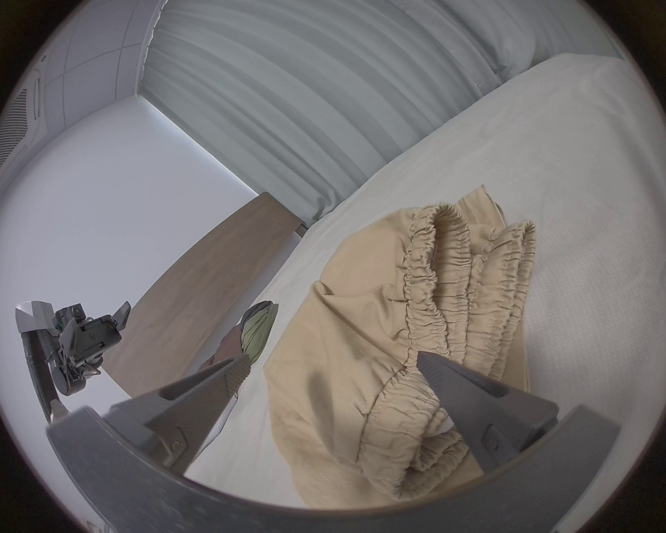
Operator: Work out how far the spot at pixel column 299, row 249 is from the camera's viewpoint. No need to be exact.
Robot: 39in.
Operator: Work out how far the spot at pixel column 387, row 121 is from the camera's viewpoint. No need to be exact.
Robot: 28in.
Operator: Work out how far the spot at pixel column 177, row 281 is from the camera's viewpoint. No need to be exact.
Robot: 30in.
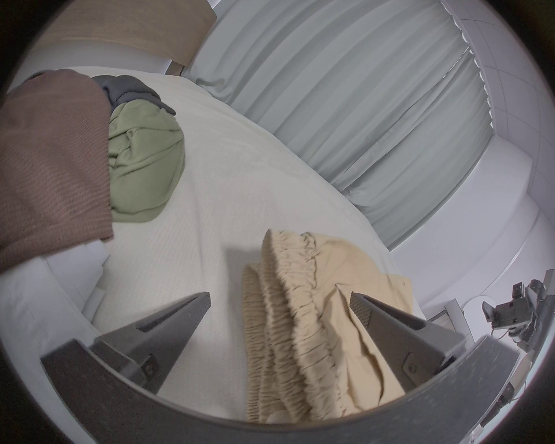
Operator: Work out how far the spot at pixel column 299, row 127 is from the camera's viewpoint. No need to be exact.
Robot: 36in.
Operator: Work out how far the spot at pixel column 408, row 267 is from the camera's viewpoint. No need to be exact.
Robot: 57in.
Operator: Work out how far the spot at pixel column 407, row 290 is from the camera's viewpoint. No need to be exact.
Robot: 9in.
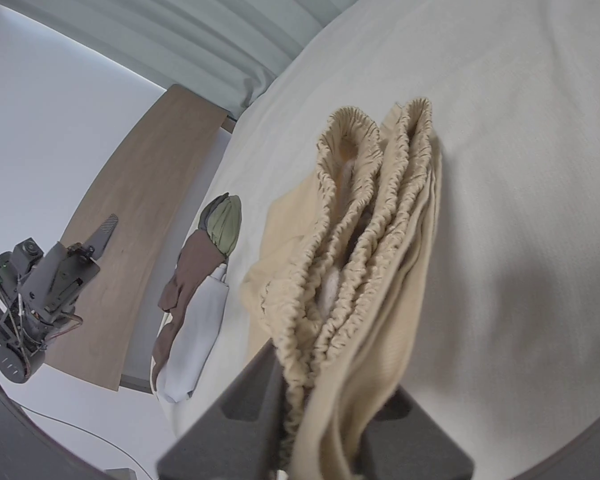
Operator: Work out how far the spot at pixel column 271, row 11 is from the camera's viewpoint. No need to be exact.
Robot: 29in.
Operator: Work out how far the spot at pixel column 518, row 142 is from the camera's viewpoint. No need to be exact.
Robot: 4in.
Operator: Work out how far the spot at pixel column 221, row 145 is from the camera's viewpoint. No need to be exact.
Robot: 48in.
